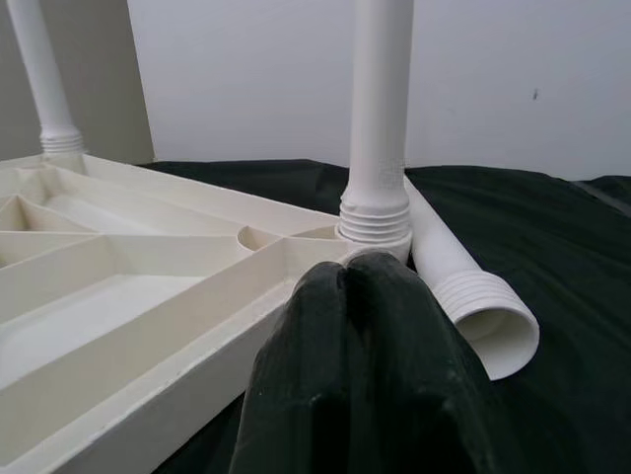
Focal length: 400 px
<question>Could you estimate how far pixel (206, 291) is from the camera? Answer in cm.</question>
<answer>That's 17.8 cm.</answer>
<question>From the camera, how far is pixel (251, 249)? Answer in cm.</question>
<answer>23.6 cm or so.</answer>
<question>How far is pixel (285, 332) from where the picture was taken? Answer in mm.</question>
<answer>Somewhere near 67 mm.</answer>
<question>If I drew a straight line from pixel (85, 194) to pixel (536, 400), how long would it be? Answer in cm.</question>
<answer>Roughly 36.4 cm.</answer>
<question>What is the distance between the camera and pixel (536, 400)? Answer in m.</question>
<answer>The depth is 0.150 m.</answer>
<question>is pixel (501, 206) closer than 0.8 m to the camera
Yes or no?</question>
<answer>yes</answer>
